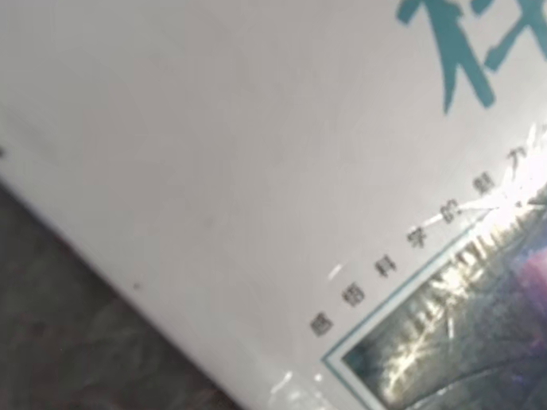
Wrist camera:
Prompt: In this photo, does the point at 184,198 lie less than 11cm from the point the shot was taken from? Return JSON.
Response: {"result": true}

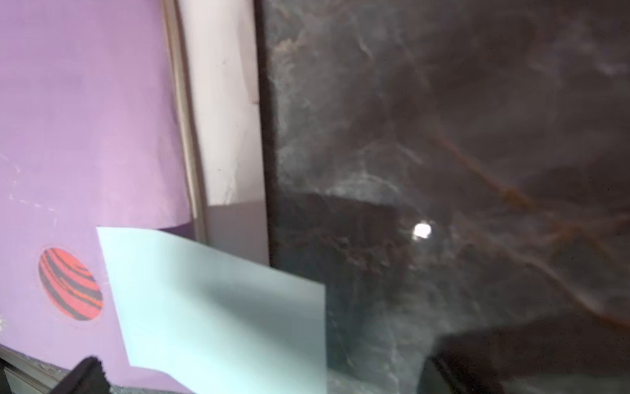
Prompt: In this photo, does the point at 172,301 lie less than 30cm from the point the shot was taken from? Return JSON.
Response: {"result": true}

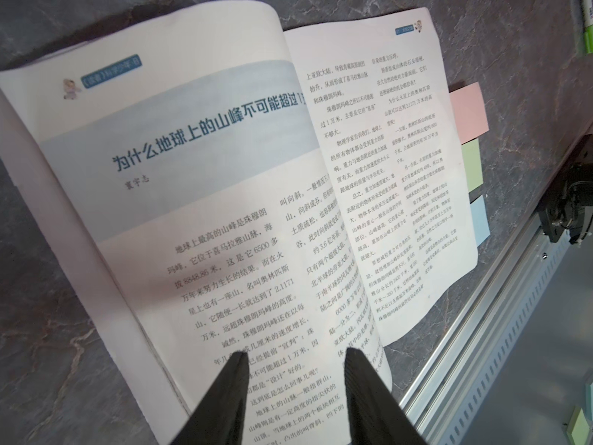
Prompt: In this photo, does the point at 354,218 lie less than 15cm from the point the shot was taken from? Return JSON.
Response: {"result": false}

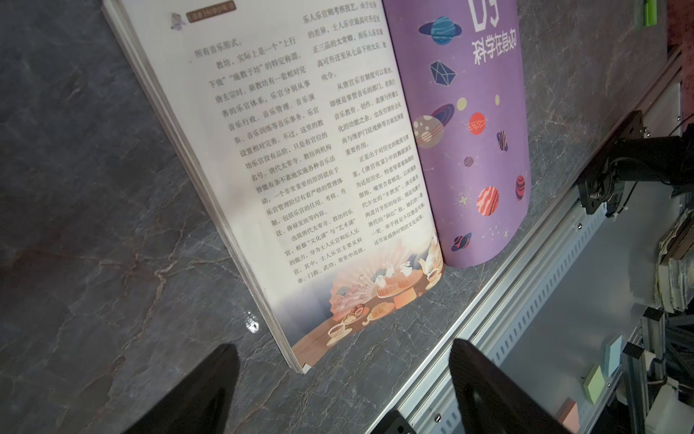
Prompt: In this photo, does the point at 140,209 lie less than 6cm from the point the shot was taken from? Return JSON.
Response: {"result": false}

